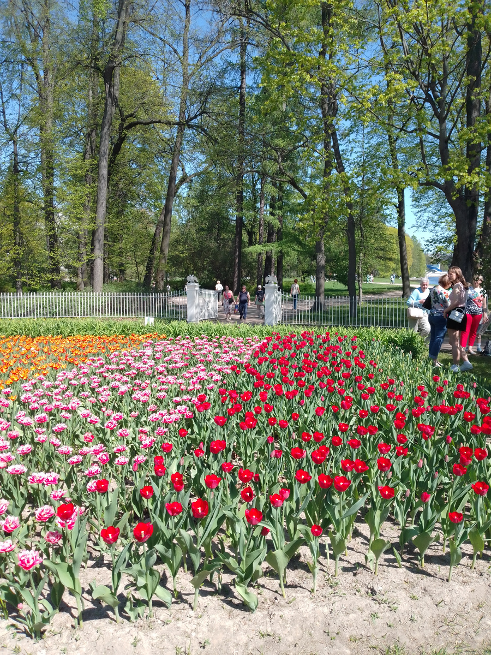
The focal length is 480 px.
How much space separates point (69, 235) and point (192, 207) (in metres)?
10.0

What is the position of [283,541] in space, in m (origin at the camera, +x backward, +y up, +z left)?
(-2.51, -1.13, -0.20)

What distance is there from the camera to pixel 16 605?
7.27ft

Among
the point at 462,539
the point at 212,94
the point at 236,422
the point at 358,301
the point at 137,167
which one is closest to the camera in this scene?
the point at 462,539

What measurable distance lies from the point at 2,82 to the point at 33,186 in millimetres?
5454

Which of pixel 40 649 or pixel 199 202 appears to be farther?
pixel 199 202

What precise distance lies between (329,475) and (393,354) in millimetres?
4777

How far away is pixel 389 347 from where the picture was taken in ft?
26.7

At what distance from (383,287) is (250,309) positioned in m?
32.0

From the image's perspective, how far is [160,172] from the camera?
25.3 metres

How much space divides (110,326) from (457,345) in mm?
7554

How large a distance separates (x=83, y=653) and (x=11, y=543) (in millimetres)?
608

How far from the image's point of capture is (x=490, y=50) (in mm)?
12180

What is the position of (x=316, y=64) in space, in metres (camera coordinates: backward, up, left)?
(-13.45, 7.44, -2.02)

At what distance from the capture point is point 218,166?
21000 mm

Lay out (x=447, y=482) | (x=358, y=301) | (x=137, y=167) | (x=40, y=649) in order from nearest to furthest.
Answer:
(x=40, y=649), (x=447, y=482), (x=358, y=301), (x=137, y=167)

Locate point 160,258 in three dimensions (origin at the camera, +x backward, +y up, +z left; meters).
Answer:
(-20.77, 3.02, 3.71)

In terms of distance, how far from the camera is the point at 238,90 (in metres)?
23.7

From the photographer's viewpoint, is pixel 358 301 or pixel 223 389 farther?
pixel 358 301

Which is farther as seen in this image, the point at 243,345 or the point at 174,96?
the point at 174,96

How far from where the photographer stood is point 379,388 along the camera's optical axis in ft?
16.5

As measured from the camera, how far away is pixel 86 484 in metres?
3.09

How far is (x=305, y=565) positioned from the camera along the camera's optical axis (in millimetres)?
2830
